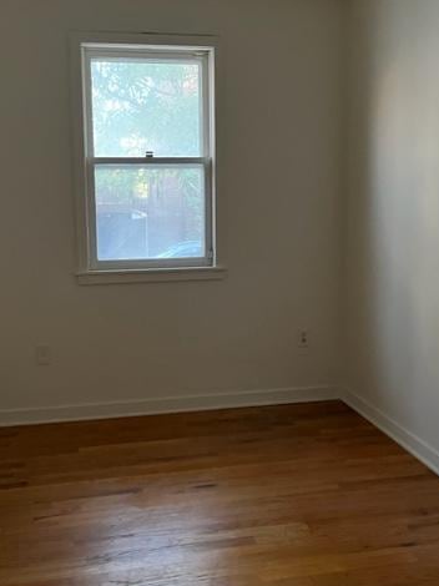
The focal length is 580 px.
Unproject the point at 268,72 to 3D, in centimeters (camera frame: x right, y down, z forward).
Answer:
(31, -137, 353)

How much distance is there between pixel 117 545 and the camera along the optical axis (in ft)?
7.77

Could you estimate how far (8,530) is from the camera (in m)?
2.46

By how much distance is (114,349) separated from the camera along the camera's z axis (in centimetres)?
361

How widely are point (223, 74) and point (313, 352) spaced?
189 centimetres

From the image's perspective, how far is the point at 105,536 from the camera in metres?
2.43

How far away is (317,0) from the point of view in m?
3.52

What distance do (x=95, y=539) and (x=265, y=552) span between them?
27.1 inches

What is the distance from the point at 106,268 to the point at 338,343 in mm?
1629

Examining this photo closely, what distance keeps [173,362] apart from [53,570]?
1.65 meters

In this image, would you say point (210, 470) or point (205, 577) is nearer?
point (205, 577)

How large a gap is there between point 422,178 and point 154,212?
1.56 metres

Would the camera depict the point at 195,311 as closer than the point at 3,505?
No

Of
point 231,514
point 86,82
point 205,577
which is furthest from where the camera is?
point 86,82

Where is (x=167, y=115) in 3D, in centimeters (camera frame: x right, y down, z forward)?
(-32, -109, 350)

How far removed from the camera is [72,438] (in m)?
3.36

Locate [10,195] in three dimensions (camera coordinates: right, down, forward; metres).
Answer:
(-1.23, -0.58, 3.33)

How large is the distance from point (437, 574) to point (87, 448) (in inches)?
72.2

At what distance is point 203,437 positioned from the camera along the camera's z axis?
11.1 ft

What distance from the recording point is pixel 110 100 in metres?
3.41

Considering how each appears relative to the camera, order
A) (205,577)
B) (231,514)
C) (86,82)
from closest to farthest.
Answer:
1. (205,577)
2. (231,514)
3. (86,82)

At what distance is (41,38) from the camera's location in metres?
3.21

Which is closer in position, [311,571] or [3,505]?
[311,571]
